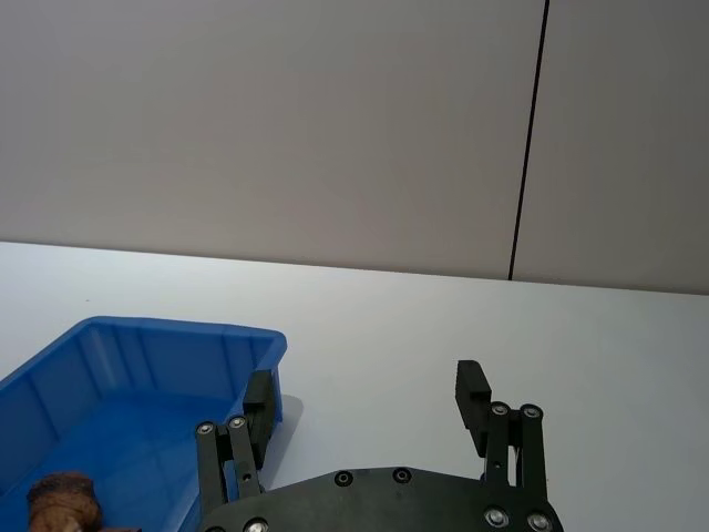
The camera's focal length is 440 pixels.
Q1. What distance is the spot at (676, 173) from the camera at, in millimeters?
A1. 443 millimeters

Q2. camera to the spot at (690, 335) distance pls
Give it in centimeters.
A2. 42 centimeters

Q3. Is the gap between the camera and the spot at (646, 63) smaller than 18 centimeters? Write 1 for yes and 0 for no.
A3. 0

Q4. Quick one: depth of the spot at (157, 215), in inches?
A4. 24 inches

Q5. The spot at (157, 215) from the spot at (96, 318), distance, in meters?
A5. 0.29 meters

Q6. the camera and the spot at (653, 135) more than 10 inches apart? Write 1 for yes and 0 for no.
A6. 1

